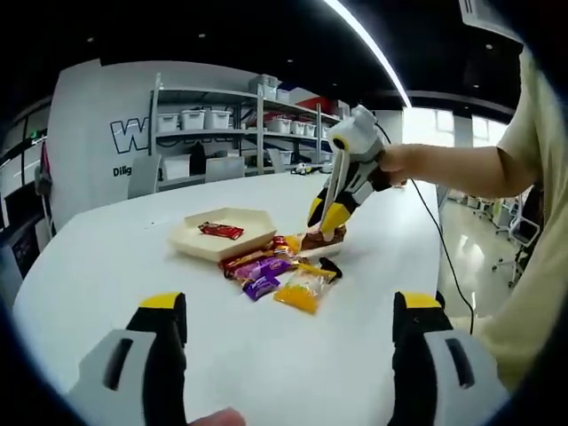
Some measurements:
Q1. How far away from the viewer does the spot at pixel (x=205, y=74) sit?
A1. 2.21 m

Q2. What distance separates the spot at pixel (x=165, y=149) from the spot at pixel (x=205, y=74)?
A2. 1.41 m

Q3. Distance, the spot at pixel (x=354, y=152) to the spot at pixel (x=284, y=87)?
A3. 4.06 m

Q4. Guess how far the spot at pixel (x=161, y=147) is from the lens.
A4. 2.03 m

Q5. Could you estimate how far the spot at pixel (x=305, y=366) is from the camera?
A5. 0.12 m

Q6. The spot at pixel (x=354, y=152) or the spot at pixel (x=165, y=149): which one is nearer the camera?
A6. the spot at pixel (x=354, y=152)

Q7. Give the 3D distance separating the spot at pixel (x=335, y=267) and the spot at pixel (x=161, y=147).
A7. 2.70 m

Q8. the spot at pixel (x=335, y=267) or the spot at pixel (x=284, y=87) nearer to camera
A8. the spot at pixel (x=335, y=267)

